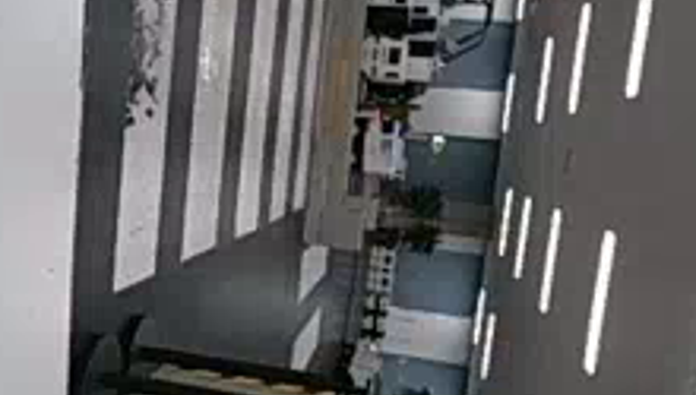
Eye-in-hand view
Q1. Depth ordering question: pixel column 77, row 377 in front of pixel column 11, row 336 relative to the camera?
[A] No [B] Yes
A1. [A] No

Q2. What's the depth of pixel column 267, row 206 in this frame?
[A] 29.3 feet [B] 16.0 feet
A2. [B] 16.0 feet

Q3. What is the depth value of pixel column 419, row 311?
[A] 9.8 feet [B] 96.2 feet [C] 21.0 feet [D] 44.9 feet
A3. [D] 44.9 feet

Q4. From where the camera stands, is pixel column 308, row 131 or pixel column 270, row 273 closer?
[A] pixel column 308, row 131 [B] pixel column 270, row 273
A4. [B] pixel column 270, row 273

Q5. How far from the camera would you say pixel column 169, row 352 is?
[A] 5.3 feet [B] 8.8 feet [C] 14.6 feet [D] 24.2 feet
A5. [B] 8.8 feet

